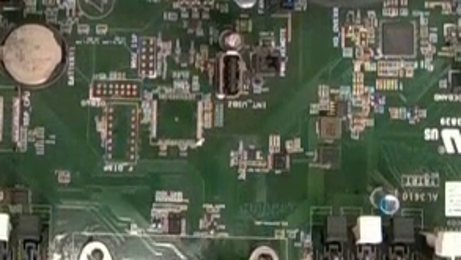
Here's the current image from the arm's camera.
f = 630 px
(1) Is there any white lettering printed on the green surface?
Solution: Yes, there is white lettering printed on it.
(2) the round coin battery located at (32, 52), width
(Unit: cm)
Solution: Around 2.0 centimeters across.
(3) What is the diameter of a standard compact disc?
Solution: 12 centimetres
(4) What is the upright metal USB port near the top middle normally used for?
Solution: It is used to plug in USB devices such as a flash drive.
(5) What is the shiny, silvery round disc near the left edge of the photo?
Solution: It is a coin cell battery.
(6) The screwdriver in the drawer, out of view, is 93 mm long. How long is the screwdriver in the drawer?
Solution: 93 mm
